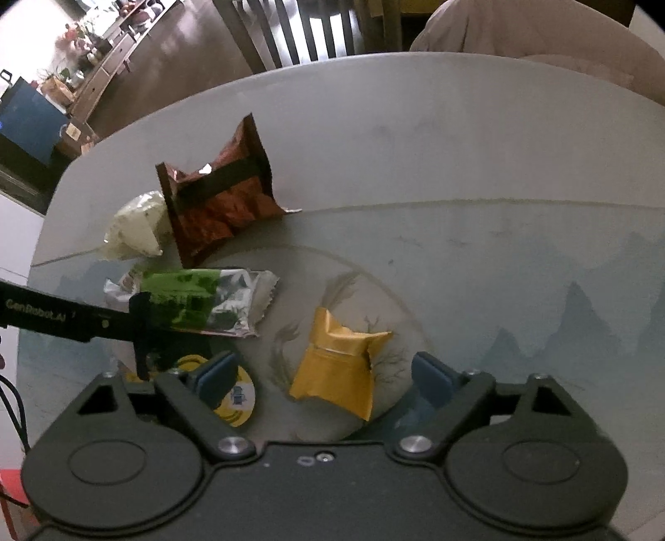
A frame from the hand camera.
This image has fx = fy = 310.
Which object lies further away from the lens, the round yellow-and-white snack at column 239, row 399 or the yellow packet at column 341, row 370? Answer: The round yellow-and-white snack, I'd say.
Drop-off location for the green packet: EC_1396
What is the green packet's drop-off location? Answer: The green packet's drop-off location is EC_1396.
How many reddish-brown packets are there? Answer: There is one reddish-brown packet.
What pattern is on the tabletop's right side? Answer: Blue-grey mountain shapes
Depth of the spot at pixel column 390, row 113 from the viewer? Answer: Estimated at 23.5 cm.
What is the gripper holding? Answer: Nothing, its jaws are open
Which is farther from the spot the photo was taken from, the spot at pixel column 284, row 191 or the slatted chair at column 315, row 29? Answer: Looks like the slatted chair at column 315, row 29.
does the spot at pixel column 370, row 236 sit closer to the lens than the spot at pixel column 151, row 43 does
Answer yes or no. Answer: yes
